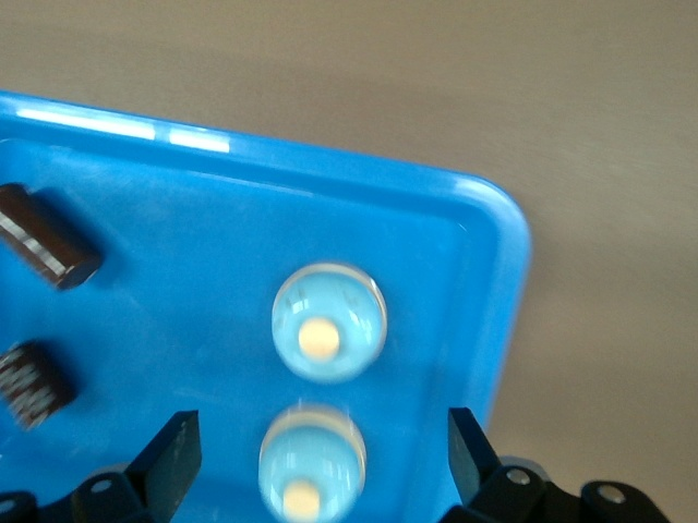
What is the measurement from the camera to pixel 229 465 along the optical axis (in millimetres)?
271

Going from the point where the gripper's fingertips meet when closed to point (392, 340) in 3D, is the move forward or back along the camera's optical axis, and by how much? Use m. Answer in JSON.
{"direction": "forward", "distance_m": 0.082}

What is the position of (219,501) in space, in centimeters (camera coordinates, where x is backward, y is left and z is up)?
(-27.5, 8.7, -15.7)

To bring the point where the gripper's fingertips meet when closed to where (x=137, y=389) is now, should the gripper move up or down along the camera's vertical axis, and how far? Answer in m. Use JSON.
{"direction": "down", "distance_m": 0.021}

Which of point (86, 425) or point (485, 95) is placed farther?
point (86, 425)

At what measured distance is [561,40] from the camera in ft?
0.71

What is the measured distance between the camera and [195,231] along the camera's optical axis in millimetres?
246

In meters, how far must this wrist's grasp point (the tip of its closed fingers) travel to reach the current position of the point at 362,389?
0.09

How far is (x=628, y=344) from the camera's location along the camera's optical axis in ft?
0.78

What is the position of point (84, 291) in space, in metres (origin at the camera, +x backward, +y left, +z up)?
(-0.259, 0.165, -0.017)

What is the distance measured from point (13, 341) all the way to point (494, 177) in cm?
31.4

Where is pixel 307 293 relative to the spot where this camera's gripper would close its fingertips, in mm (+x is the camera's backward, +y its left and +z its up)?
(-49, 12, 44)

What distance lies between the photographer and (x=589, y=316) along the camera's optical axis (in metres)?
0.24

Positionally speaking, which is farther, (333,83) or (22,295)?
(22,295)

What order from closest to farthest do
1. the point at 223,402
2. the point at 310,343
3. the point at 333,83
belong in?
the point at 310,343
the point at 333,83
the point at 223,402

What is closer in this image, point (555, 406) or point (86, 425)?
point (555, 406)

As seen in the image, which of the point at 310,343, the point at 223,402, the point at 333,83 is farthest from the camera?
the point at 223,402

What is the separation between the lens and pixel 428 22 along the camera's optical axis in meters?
0.22

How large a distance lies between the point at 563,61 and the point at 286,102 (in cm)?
14.8

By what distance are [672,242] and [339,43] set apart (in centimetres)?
21.0

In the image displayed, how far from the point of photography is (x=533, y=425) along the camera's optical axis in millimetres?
249

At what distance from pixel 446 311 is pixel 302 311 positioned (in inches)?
3.30

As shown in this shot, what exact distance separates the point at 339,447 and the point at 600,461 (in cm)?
15.7

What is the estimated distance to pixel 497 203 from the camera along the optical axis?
0.659 ft

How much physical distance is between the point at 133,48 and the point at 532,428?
0.32 meters

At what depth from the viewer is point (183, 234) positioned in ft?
0.81

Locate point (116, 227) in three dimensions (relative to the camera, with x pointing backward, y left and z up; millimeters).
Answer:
(-250, 140, 22)
